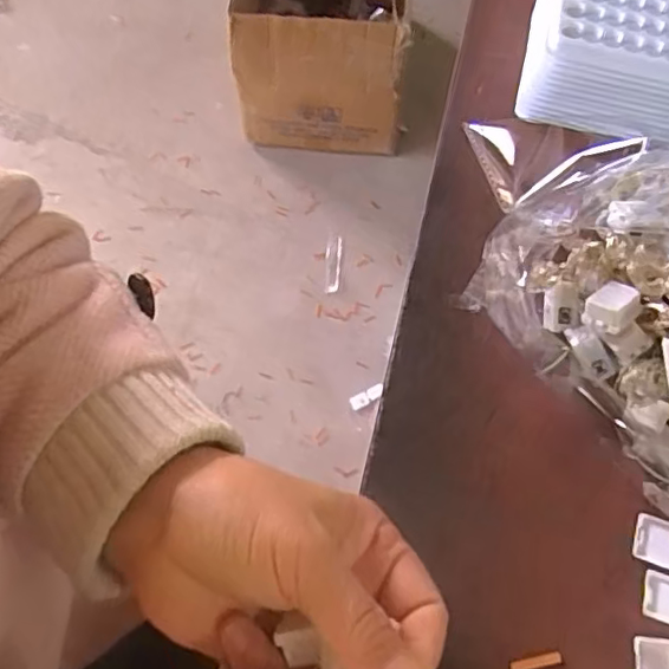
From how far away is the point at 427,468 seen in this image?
35.0 centimetres

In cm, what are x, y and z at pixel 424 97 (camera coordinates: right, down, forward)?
(18.3, -48.4, 134.6)

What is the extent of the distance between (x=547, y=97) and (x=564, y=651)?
28.7 centimetres

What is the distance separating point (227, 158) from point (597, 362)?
1005 millimetres

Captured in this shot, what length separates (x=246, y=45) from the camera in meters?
1.041

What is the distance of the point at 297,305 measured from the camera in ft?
3.783

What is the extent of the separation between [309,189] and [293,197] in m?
0.031

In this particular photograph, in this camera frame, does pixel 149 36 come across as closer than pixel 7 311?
No

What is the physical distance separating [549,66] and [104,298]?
266mm

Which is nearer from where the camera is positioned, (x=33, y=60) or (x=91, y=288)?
(x=91, y=288)

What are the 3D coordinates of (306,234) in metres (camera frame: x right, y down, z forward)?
(-0.047, -0.179, 1.213)

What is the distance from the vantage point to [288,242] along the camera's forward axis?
121.1 cm

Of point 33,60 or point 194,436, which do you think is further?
point 33,60

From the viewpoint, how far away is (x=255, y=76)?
42.83 inches

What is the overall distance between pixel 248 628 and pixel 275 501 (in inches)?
1.83

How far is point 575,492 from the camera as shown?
339 millimetres

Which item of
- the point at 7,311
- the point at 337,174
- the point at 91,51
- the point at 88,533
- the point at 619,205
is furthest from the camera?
the point at 91,51

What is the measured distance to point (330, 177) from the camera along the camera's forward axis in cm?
123.2

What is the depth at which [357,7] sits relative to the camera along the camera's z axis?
1.049 m

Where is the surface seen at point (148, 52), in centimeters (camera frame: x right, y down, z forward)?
(-37.3, -56.6, 135.4)

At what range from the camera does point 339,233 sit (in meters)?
1.206

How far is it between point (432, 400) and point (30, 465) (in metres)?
0.181

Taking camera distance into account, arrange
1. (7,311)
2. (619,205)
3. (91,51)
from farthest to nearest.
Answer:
(91,51) → (619,205) → (7,311)
